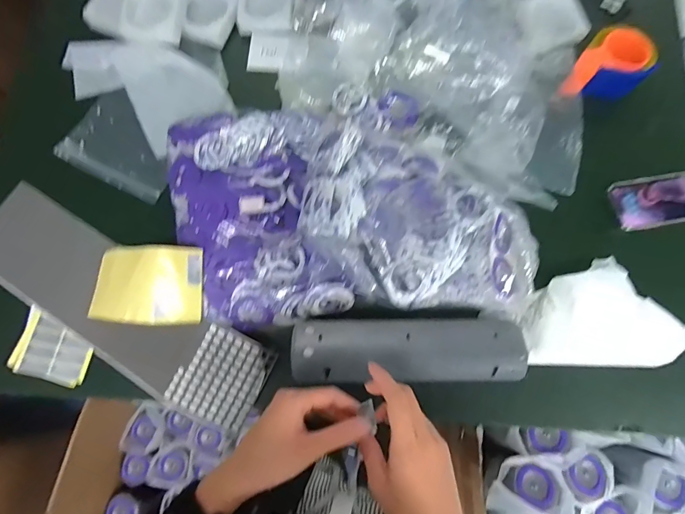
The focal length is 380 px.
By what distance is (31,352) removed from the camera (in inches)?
22.35

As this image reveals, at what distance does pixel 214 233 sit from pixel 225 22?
0.421 meters

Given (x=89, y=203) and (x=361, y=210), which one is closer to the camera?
(x=361, y=210)

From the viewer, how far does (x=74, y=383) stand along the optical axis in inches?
22.10

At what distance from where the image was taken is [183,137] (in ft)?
1.978

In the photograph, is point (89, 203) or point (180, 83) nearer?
point (180, 83)

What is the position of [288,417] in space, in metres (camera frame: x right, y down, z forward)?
(-0.050, 0.148, 0.350)

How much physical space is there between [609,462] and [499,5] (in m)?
0.817

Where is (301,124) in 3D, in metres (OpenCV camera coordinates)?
(-0.067, -0.216, 0.618)

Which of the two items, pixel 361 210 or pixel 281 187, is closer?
pixel 361 210

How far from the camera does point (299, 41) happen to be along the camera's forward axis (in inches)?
27.03

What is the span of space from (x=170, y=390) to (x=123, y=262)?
0.662 ft

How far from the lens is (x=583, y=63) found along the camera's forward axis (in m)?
0.648

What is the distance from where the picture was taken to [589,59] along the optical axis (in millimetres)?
648

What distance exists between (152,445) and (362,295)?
723 millimetres

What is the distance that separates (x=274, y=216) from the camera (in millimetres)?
575

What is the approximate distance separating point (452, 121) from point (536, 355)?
0.401 metres

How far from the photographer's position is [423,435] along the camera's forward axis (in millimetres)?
316

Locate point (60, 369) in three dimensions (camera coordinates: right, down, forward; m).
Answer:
(-0.429, 0.171, 0.578)

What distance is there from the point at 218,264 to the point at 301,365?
19.7 cm

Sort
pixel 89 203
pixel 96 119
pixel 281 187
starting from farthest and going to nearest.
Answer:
pixel 89 203, pixel 96 119, pixel 281 187

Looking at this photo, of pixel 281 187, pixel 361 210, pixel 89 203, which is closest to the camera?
pixel 361 210

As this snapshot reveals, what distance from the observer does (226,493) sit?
1.033ft
